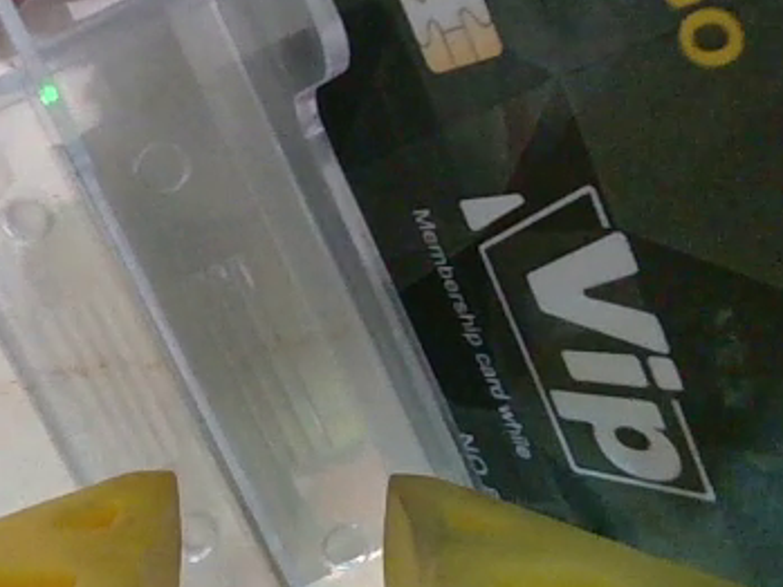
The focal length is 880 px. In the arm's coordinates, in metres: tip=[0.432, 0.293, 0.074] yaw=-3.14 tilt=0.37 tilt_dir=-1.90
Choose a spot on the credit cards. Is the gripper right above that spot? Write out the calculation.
Credit cards: pixel (615, 225)
Going straight down, the gripper lands at: (248, 377)
Gap right in the image ≈ 0.022 m
Gap up in the image ≈ 0.035 m
Image right, in the arm's axes = (cos(yaw), sin(yaw)) = (cos(-3.14), sin(-3.14)) = (-1.000, -0.002)
Image up, in the arm's axes = (-sin(yaw), cos(yaw)) = (0.002, -1.000)
Move = gap right × image right + gap up × image up = 0.022 × (-1.000, -0.002) + 0.035 × (0.002, -1.000) = (-0.022, -0.035) m
New position = tip + move = (0.432, 0.293) + (-0.022, -0.035) = (0.410, 0.258) m
Distance to move = √((-0.022)² + (-0.035)²) = 0.041 m
Lined up (within 0.02 m)? 0.041 ≥ 0.02, so no
